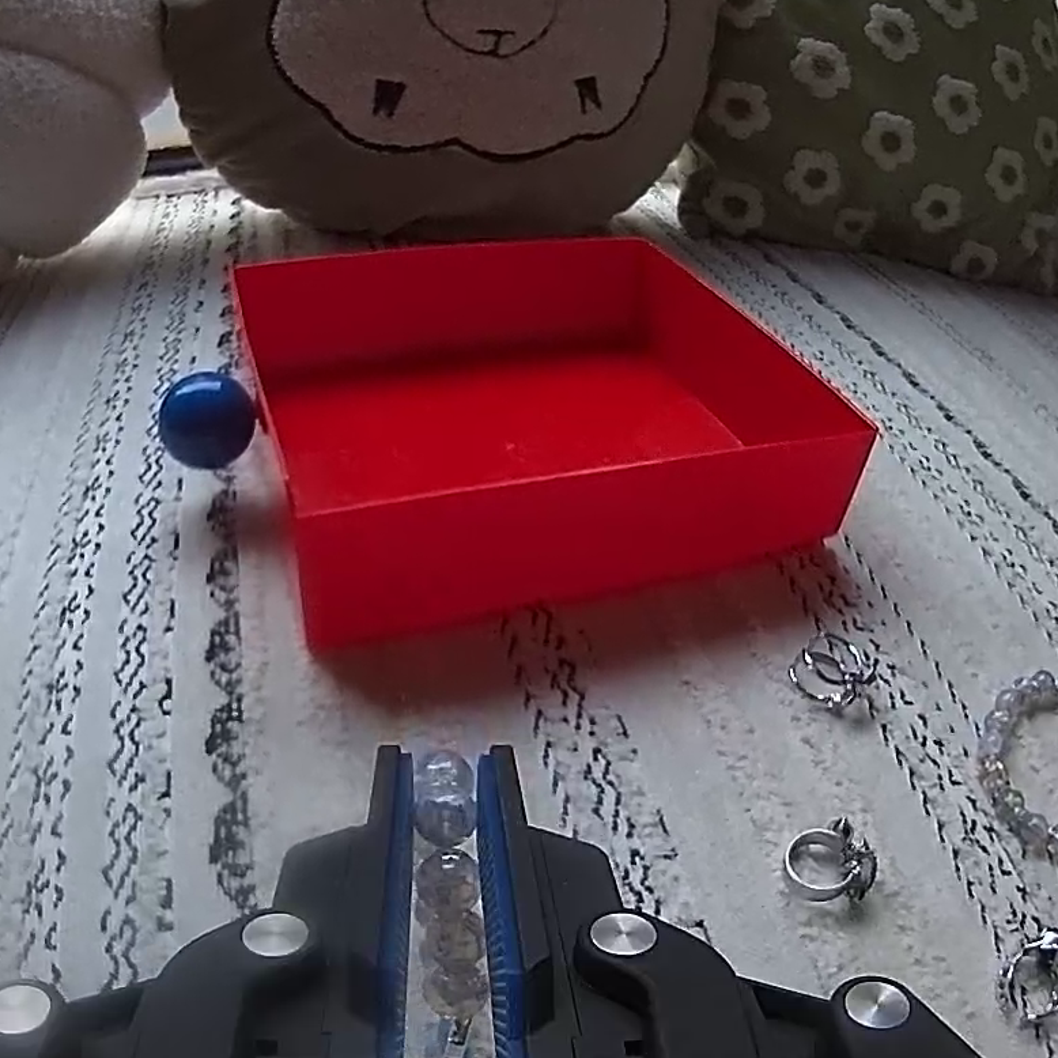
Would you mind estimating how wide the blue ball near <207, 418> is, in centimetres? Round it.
about 3 cm

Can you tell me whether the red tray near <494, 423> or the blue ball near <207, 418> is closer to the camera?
the blue ball

